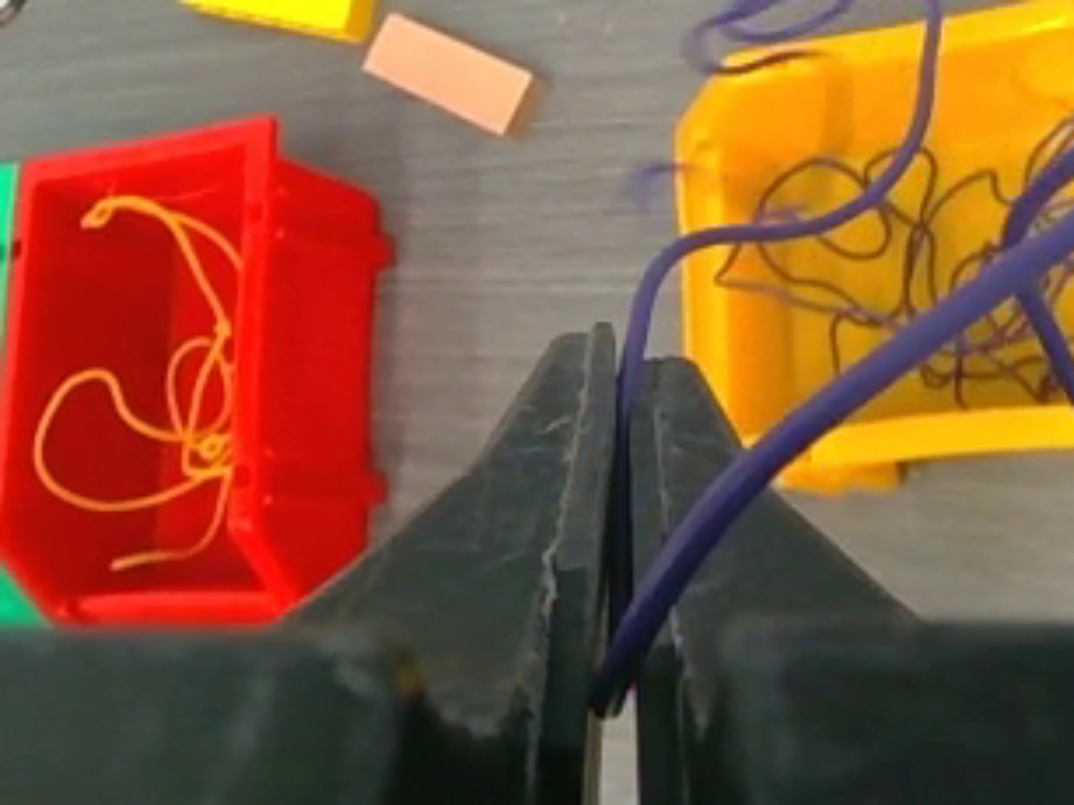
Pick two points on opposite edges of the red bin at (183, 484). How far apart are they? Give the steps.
True span: about 13.2 cm
Edge pixels: (2, 366), (369, 377)
Span in pixels = sqrt((369 - 2)^2 + (377 - 366)^2) = 367 px
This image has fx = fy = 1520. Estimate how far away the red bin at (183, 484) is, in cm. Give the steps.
Depth = focal length * true span / span in pixels = 1520 * 13.2 / 367 = 54.7 cm
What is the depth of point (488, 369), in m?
0.548
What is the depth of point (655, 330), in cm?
51.9
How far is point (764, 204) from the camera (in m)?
0.493
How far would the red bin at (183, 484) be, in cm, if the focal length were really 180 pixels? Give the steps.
Depth = focal length * true span / span in pixels = 180 * 13.2 / 367 = 6.5 cm
